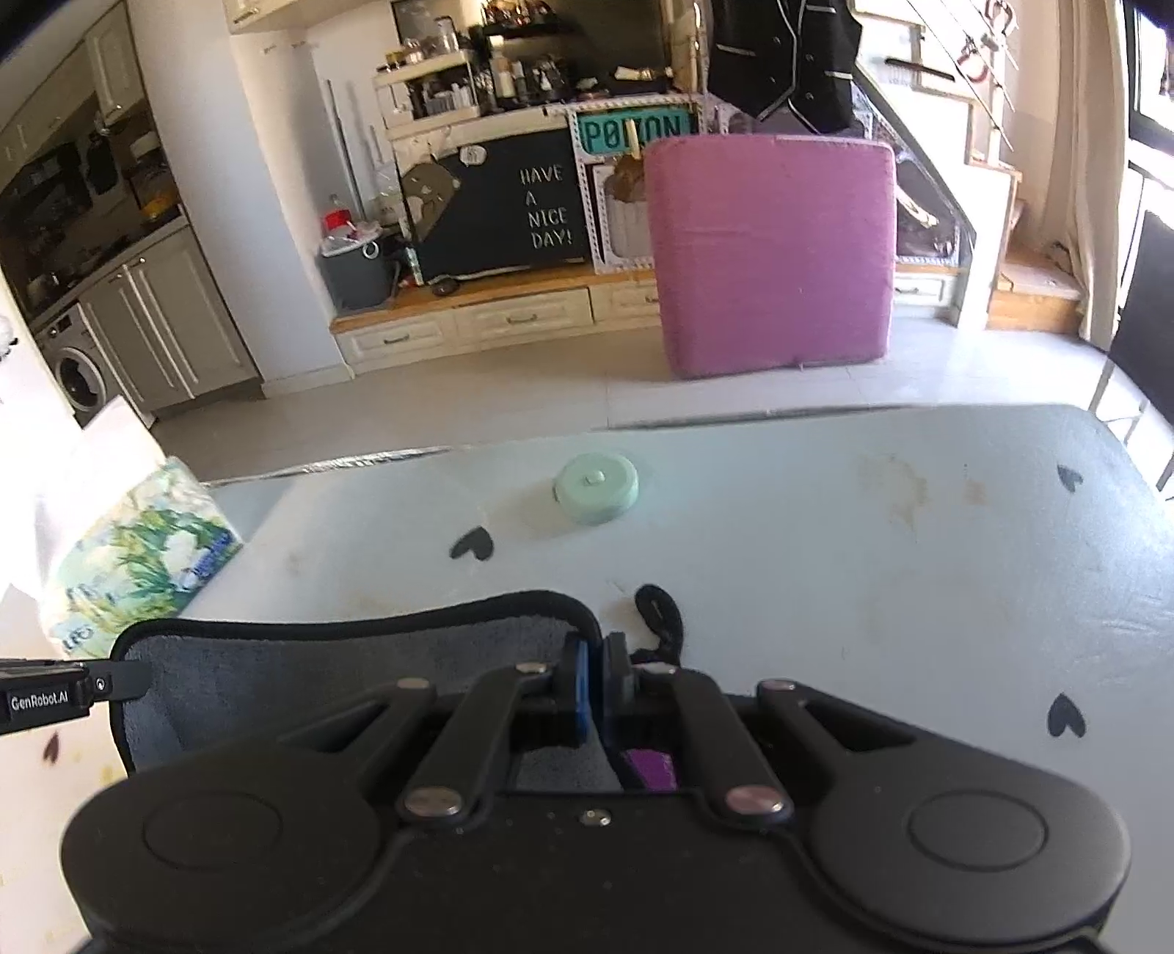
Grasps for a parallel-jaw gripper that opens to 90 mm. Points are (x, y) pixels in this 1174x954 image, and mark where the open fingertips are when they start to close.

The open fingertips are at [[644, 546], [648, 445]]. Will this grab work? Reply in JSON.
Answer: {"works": false, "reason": "slips"}

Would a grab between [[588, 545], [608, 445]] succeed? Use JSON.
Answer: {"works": true}

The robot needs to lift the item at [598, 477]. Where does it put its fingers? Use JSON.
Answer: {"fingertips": [[539, 502], [655, 480]]}

